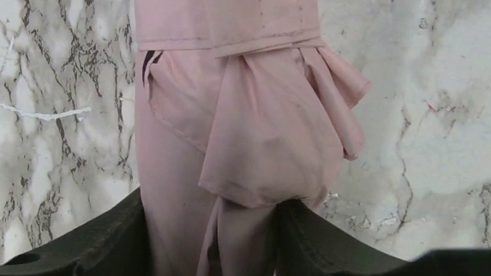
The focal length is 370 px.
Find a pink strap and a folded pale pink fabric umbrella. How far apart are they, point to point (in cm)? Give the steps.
Pink strap: pixel (225, 42), depth: about 9.9 cm
Folded pale pink fabric umbrella: pixel (242, 129), depth: about 10.0 cm
Gap across the image: about 2.4 cm
Depth gap = 10.0 - 9.9 = 0.1 cm
Distance = sqrt(gap across the image^2 + depth gap^2) = sqrt(2.4^2 + 0.1^2) = 2.4 cm
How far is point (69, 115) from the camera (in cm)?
15.9
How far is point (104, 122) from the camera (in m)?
0.159
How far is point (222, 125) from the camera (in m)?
0.100
